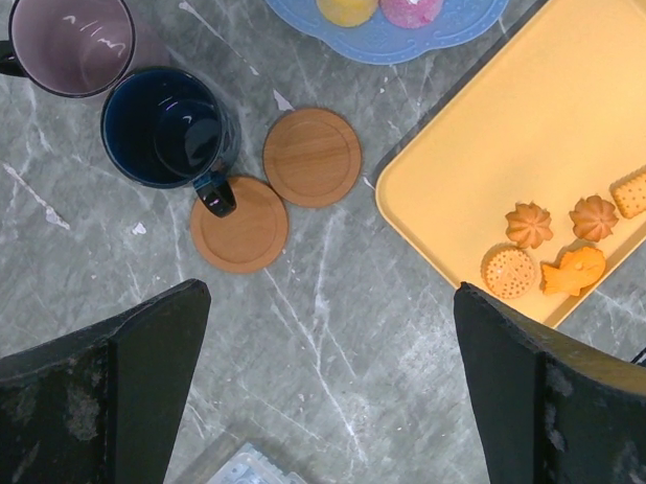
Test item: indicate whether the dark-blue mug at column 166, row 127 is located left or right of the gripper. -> left
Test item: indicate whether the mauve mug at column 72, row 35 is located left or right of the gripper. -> left
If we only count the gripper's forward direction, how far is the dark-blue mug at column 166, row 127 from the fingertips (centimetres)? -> 24.8 cm
